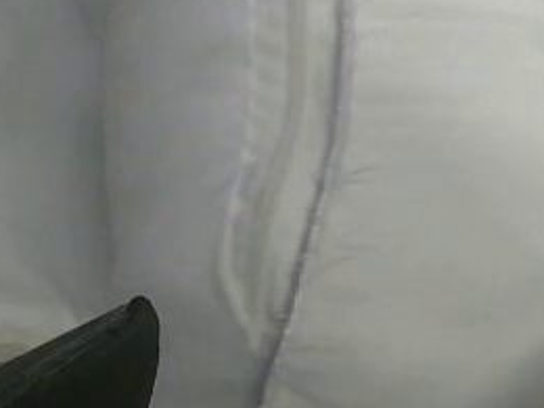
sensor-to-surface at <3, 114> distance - 38.4 cm
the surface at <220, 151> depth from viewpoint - 16.1 cm
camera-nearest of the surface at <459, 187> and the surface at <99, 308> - the surface at <459, 187>
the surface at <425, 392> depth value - 15.7 cm
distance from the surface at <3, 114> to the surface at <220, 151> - 24.9 cm
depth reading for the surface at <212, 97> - 16.3 cm
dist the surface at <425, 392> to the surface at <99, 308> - 26.6 cm
